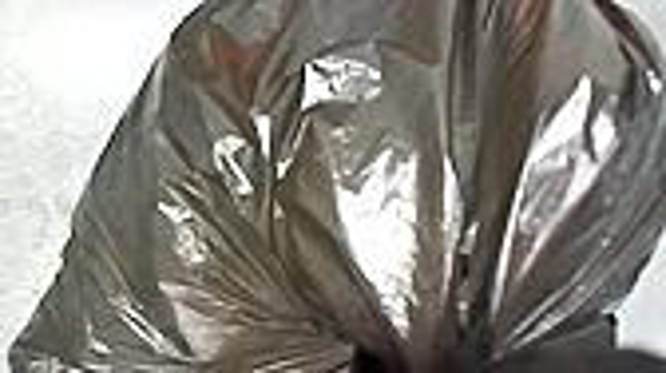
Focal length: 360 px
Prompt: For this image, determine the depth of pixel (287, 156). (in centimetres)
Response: ~13.1 cm

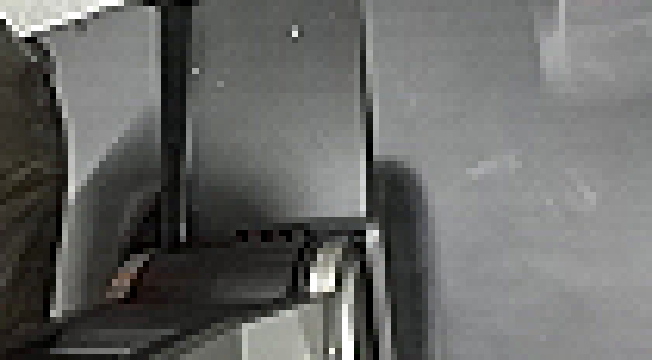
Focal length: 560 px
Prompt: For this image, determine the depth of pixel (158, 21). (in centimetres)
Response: ~50.9 cm

